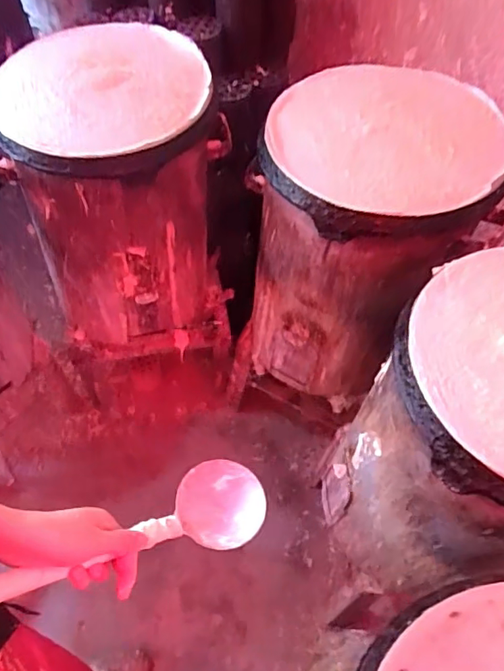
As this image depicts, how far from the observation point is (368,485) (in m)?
0.823

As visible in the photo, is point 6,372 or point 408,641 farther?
point 6,372

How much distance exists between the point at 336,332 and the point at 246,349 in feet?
0.852

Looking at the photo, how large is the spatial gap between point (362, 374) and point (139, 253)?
511mm

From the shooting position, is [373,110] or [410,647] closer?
[410,647]

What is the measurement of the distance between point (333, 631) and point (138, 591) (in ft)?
1.626

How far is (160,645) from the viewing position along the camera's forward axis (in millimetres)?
1144

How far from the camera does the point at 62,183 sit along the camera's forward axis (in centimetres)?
87.2

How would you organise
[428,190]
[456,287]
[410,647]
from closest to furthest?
1. [410,647]
2. [456,287]
3. [428,190]

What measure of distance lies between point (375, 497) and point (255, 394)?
24.82 inches

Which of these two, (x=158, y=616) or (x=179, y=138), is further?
(x=158, y=616)

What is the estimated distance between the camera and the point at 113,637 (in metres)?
1.148

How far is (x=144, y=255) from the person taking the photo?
40.41 inches

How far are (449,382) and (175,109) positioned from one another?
60.2 cm

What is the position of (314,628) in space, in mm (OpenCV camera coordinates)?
(143, 686, 1150)

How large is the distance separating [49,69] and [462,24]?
0.923 metres

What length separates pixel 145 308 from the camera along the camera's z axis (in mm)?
1142

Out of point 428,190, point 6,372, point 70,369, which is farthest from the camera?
point 70,369

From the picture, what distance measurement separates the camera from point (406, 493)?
0.740 meters

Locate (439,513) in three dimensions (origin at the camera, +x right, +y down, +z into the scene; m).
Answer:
(0.248, 0.247, 0.718)

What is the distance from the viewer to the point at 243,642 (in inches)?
45.41

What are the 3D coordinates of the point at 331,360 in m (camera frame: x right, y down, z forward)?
(0.154, 0.063, 1.114)

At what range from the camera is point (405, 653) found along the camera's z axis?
46.5cm
